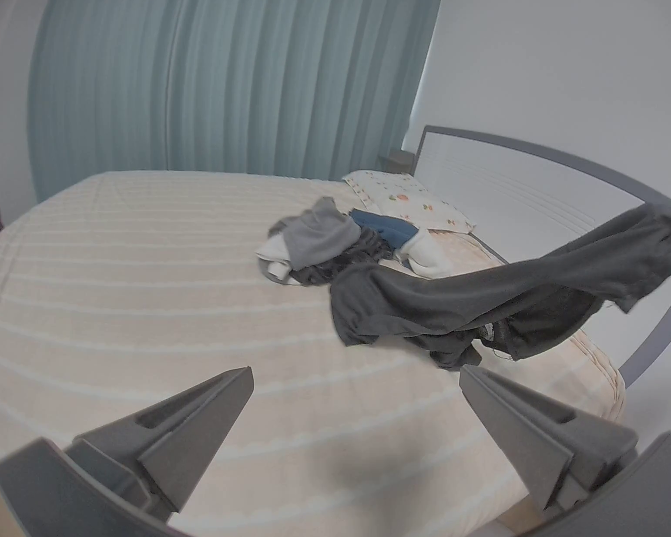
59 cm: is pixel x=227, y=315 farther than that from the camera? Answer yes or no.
no
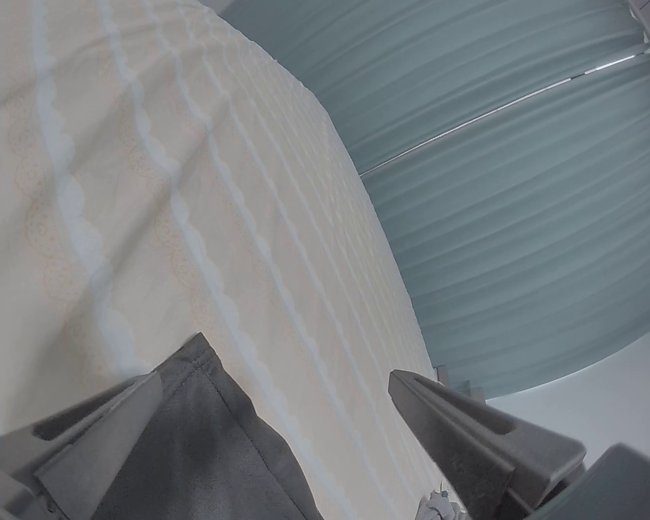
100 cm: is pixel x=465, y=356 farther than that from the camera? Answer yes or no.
yes
